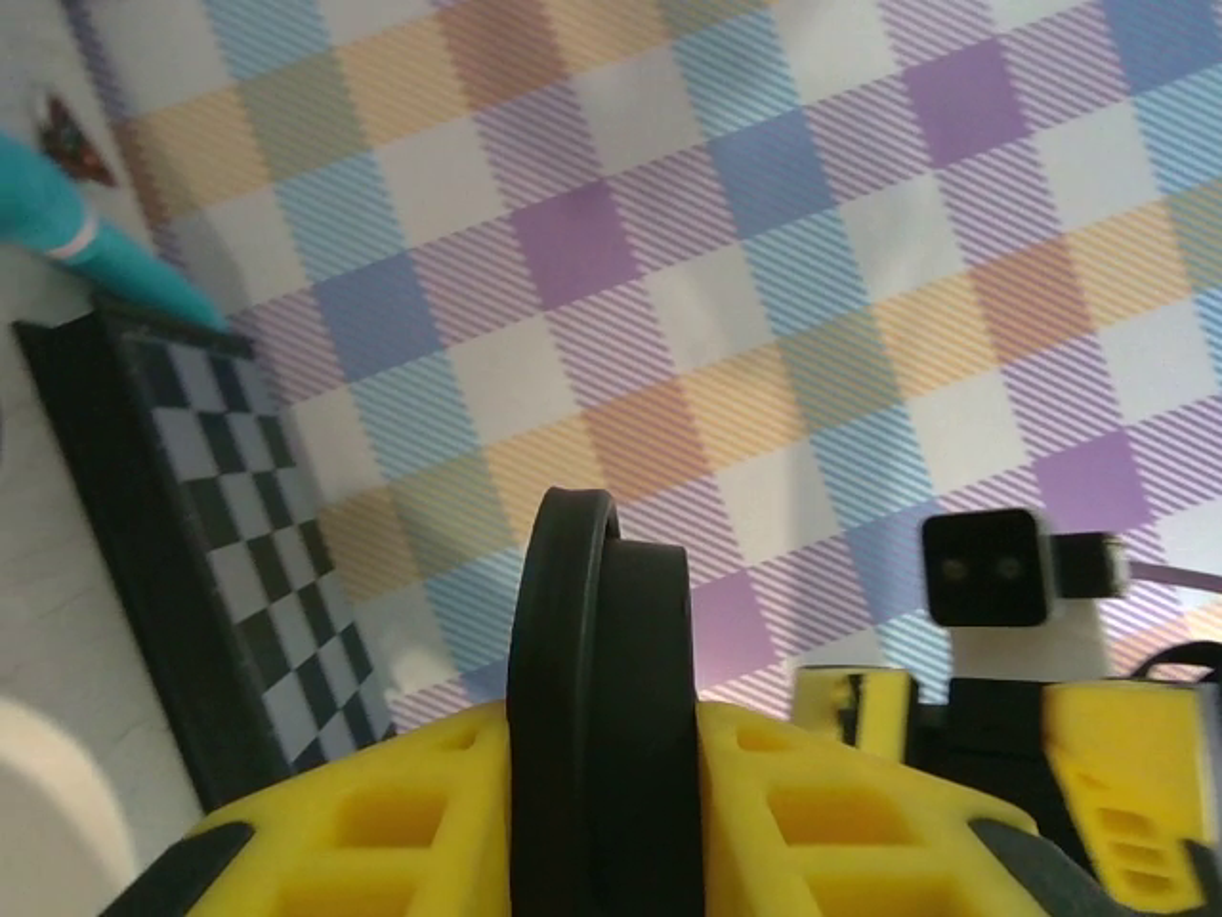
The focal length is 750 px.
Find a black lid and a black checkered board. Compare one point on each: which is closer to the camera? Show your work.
Black lid: at (592, 650), depth ≈ 8.5 cm
Black checkered board: at (230, 554), depth ≈ 40.5 cm
Depths: 8.5 < 40.5
Closer: black lid
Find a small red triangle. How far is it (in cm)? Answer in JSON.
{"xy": [67, 130], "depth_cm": 46.0}
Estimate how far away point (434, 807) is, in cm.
6.8
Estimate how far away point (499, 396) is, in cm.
62.9
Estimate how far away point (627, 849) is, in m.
0.081
